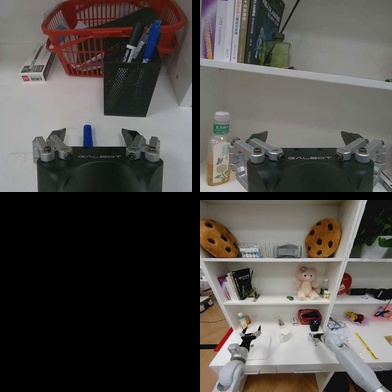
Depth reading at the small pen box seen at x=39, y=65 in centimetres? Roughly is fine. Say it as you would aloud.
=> Thirty-six centimetres.
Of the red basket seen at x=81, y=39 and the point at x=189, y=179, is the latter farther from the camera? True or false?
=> False.
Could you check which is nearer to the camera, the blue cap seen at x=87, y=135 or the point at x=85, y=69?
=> The blue cap seen at x=87, y=135.
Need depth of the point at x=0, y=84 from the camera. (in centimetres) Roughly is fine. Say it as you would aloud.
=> Thirty-five centimetres.
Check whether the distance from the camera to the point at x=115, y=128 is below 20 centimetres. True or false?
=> False.
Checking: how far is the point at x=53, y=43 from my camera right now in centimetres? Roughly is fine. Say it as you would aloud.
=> Twenty-nine centimetres.
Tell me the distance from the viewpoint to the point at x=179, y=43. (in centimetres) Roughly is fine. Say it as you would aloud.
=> Twenty-nine centimetres.
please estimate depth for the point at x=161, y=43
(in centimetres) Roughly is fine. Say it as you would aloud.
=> Twenty-seven centimetres.
